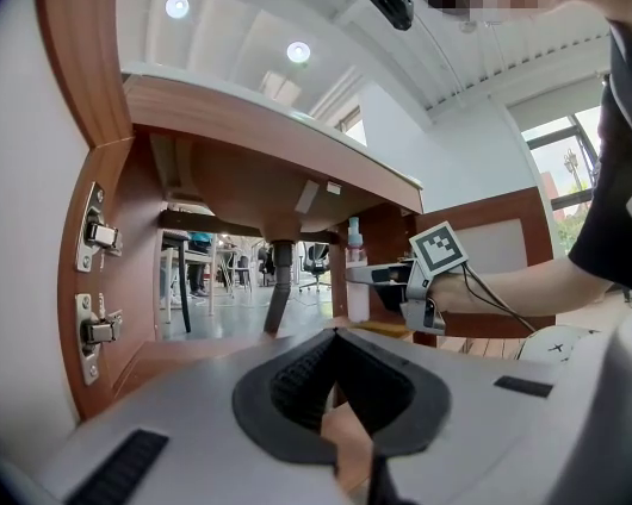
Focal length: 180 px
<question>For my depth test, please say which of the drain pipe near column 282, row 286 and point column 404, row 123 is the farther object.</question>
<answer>Point column 404, row 123</answer>
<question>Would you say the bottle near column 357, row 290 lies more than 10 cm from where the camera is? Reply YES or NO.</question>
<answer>YES</answer>
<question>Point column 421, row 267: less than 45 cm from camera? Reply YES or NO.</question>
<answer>YES</answer>
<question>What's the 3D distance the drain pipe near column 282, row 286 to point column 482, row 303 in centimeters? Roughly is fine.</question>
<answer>35 cm</answer>
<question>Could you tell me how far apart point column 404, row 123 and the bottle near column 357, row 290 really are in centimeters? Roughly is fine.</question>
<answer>336 cm</answer>
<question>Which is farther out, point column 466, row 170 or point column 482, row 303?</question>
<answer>Point column 466, row 170</answer>
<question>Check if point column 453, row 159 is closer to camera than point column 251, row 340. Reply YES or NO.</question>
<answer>NO</answer>
